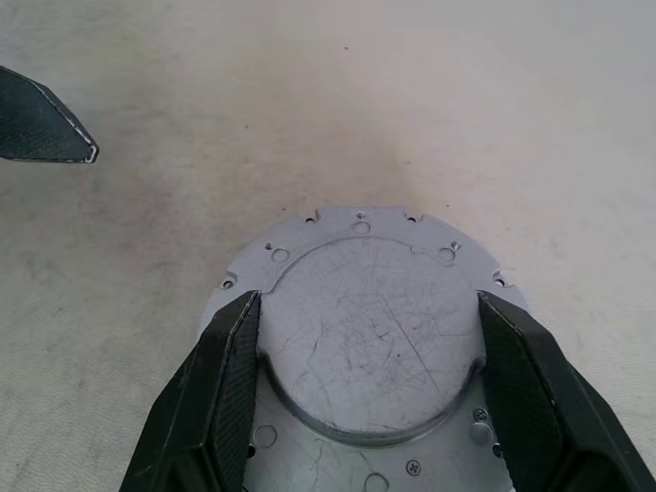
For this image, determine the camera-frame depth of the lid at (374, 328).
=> 9.7 centimetres.
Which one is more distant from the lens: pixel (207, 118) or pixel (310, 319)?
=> Pixel (207, 118).
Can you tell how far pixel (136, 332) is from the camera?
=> 12.5 centimetres.
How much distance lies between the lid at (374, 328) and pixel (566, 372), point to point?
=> 4.0 centimetres.
